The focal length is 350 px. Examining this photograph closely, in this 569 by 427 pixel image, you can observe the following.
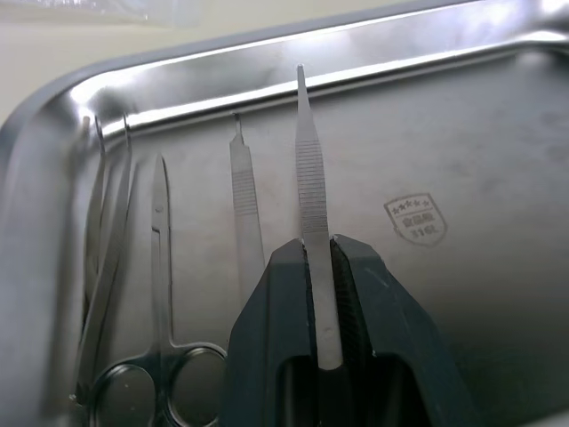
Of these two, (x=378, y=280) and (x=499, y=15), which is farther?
(x=499, y=15)

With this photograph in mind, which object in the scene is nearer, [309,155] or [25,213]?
[309,155]

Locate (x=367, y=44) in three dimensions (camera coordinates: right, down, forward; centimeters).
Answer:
(4.1, -8.2, 17.4)

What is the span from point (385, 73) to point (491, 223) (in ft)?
0.275

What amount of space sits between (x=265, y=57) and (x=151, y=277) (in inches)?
4.66

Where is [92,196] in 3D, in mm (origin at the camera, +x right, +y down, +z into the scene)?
(-69, -5, 125)

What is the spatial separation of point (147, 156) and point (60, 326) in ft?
0.235

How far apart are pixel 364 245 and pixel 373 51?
122 mm

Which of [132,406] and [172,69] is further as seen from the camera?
[172,69]

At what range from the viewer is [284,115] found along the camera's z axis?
150 mm

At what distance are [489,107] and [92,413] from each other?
179 mm

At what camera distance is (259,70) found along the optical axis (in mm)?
165

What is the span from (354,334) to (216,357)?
46 millimetres

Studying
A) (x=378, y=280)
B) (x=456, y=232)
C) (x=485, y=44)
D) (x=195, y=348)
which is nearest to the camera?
(x=378, y=280)

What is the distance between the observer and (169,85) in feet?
0.484

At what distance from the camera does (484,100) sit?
152mm

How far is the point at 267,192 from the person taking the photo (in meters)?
0.127

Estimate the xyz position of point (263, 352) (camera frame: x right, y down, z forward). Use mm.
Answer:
(-4, 24, 59)

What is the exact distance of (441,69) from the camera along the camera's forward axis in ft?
0.534

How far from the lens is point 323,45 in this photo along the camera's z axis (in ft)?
0.575

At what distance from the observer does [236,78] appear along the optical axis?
15.3cm

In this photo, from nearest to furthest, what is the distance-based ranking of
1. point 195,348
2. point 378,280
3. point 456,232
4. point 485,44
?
point 378,280
point 195,348
point 456,232
point 485,44

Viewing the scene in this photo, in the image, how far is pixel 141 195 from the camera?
0.131 meters
